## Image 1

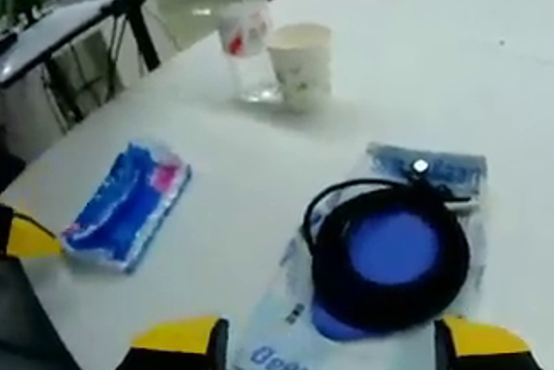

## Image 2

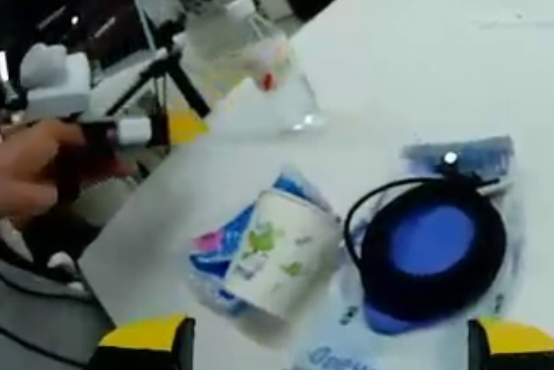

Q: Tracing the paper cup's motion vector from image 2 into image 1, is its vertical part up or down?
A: up
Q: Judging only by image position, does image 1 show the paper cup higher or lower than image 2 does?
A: higher
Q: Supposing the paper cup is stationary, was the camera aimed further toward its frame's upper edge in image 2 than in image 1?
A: yes
